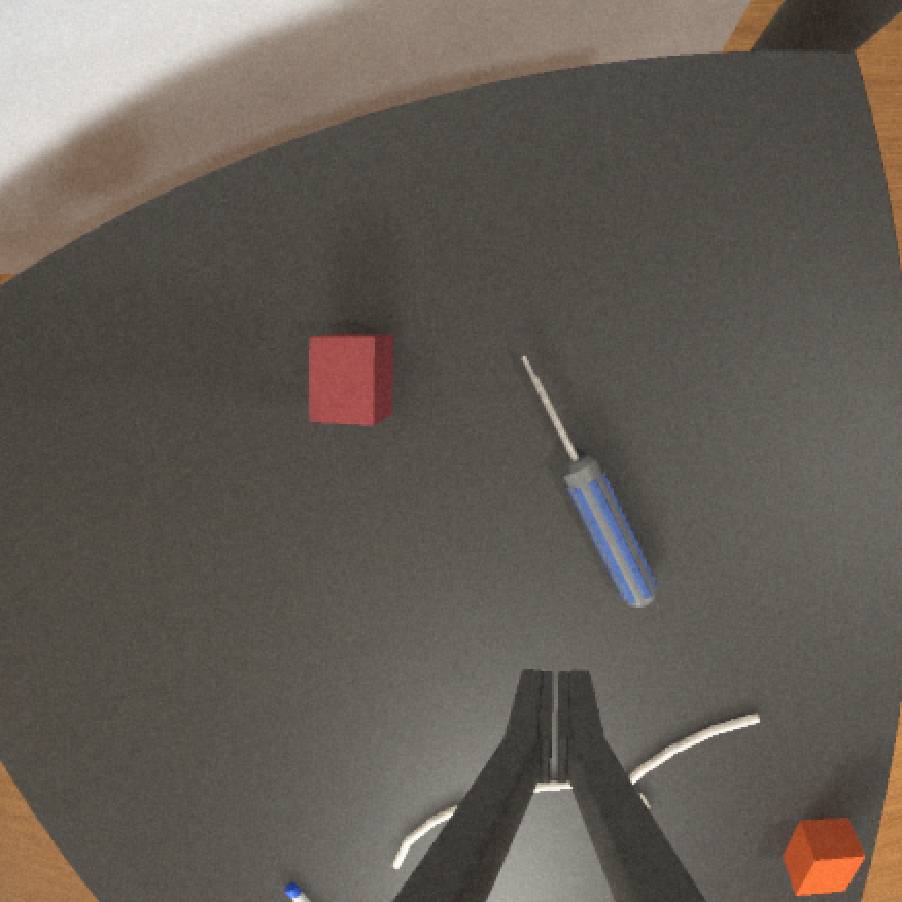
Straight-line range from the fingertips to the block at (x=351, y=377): 181 millimeters.
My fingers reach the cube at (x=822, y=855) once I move 173 millimeters to the right, 242 millimeters down and 130 millimeters forward.
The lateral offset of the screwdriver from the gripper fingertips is 20 millimeters to the right.
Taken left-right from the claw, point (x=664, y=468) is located 50 millimeters to the right.
